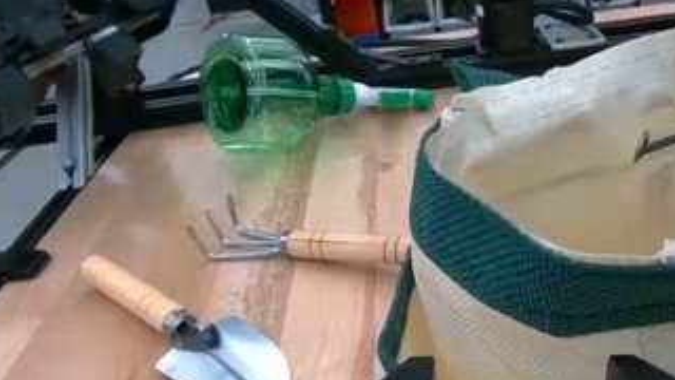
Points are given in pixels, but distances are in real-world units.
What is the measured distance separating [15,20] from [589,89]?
375mm

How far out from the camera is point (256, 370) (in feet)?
1.06

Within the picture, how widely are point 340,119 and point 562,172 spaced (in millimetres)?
423

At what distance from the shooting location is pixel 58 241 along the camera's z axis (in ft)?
1.60

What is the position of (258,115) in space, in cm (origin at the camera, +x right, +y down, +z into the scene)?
(-5.4, -5.3, 52.2)

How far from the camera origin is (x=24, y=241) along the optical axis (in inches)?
19.54

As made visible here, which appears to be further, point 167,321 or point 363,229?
point 363,229

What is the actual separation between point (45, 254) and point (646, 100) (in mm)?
394

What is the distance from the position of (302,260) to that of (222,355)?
0.09 meters

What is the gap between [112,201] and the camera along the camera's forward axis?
0.54 meters

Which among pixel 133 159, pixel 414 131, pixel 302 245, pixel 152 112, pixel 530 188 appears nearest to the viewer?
pixel 530 188

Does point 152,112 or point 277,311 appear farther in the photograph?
point 152,112

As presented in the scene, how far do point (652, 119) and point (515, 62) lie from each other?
0.44m

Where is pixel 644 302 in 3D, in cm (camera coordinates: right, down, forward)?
(4.9, 1.8, 10.2)

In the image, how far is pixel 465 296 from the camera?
0.419 ft

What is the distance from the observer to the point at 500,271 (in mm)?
116

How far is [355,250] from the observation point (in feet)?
1.27

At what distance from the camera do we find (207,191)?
51.9cm

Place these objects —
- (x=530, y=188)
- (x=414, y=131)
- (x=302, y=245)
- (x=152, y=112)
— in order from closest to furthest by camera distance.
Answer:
(x=530, y=188), (x=302, y=245), (x=414, y=131), (x=152, y=112)

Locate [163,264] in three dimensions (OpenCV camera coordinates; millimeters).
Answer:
(-103, 47, 435)

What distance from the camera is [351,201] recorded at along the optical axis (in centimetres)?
46.5

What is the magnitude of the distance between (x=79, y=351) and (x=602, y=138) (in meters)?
0.29

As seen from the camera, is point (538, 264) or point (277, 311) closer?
point (538, 264)
